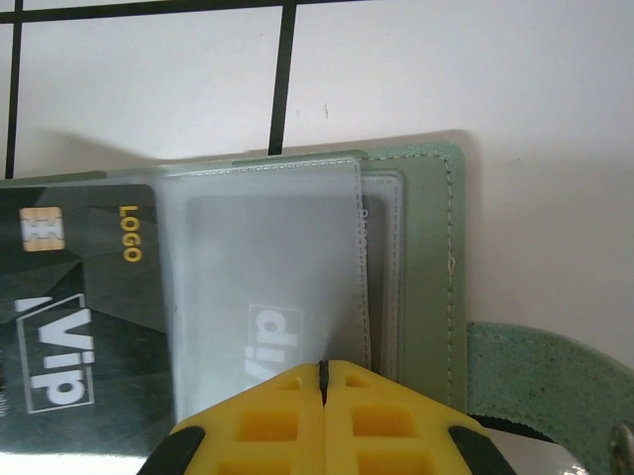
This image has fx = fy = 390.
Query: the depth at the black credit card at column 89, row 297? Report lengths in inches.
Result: 4.1 in
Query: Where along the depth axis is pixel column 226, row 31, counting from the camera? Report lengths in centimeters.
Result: 10.9 cm
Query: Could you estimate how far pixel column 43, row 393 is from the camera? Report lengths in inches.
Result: 4.1 in
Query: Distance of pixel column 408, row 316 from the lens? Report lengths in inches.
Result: 3.6 in
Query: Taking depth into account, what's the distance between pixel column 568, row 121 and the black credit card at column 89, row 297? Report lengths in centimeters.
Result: 12.4 cm
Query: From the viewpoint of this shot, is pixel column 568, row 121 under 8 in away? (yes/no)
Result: yes
